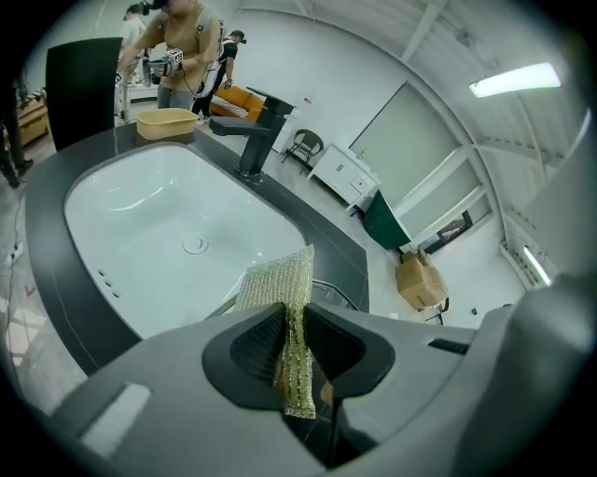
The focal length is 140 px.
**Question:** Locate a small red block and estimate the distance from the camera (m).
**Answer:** small red block not found

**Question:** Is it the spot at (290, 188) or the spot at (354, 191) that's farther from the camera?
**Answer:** the spot at (354, 191)

